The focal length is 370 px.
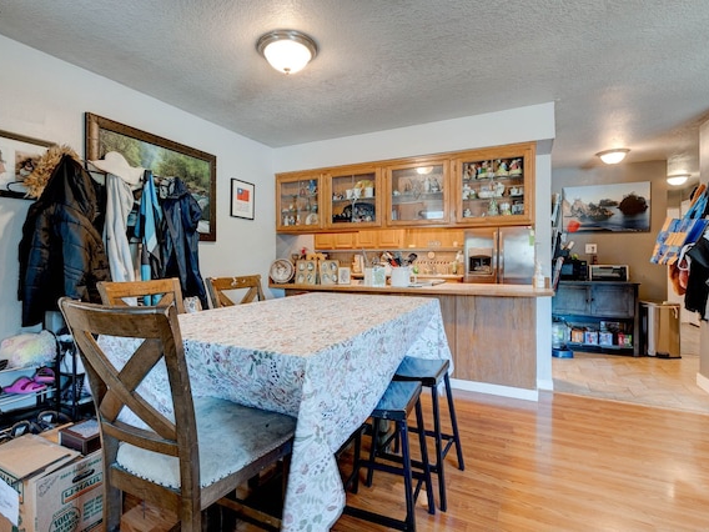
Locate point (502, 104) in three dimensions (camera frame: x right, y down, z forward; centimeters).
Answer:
(120, -132, 308)

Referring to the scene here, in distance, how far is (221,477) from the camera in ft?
3.20

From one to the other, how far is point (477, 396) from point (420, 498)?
60.2 inches

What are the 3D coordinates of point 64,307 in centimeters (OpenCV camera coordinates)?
(-80, 11, 100)

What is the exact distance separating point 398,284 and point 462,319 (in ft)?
2.05

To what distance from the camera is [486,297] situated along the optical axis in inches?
126

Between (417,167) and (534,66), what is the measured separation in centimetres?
132

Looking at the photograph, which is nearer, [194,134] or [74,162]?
[74,162]

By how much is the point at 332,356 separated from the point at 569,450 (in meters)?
2.06

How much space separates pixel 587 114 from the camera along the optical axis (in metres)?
3.33

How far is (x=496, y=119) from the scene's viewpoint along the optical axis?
3241 millimetres

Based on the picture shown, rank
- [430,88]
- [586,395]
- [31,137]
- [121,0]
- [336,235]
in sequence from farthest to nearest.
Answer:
[336,235] > [586,395] > [430,88] > [31,137] > [121,0]

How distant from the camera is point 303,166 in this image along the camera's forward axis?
4.11 meters

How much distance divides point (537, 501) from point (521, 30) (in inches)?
95.3

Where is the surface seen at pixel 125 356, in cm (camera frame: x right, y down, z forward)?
(-78, 31, 125)

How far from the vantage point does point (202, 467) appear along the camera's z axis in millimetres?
973

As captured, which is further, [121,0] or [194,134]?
[194,134]

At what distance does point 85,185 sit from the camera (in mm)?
2097

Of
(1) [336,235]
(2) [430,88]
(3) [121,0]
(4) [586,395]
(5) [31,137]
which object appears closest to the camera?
(3) [121,0]

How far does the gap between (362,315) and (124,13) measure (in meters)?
1.95

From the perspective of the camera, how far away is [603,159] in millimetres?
4571

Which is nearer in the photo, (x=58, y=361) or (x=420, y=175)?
(x=58, y=361)

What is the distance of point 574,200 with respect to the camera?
5.37 m
